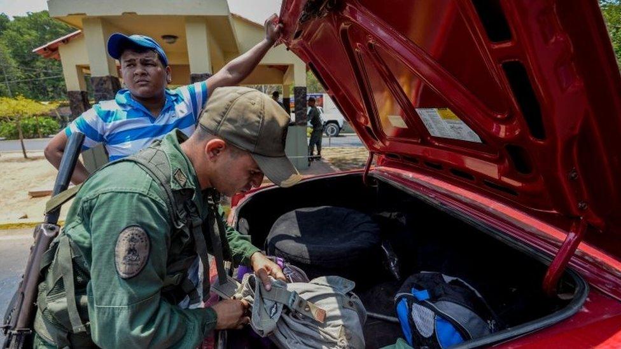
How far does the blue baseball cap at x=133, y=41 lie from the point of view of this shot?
145.0cm.
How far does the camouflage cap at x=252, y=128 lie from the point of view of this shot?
86.0cm.
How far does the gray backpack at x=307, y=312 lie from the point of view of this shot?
94.2cm.
